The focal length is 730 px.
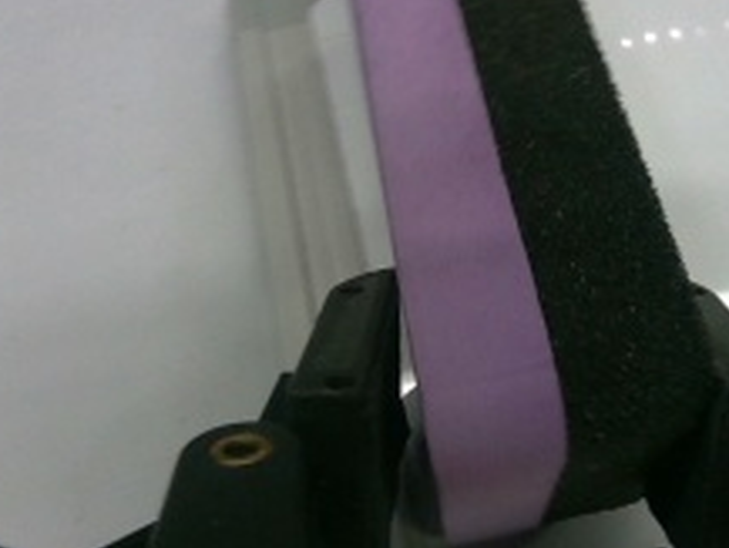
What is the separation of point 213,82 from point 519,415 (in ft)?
0.404

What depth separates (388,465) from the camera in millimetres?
83

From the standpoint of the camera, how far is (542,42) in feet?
0.291

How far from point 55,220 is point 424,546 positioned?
106 mm

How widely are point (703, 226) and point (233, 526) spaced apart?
9.9 cm

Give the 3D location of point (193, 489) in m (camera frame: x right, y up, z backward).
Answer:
(-0.015, -0.019, -0.066)

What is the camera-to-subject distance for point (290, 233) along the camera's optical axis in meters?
0.133

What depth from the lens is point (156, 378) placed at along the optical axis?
0.453 feet

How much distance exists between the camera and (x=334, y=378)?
7.9 cm

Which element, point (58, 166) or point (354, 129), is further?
point (58, 166)

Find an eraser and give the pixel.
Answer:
[525, 206]

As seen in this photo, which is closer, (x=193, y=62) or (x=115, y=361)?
(x=115, y=361)

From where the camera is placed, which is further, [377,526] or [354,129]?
[354,129]

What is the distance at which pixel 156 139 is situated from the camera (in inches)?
6.48

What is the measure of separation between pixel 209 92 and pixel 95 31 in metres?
0.037

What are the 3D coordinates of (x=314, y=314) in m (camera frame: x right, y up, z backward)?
(-0.008, -0.007, -0.124)

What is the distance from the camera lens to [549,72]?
91mm

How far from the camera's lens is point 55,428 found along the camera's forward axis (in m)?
0.136
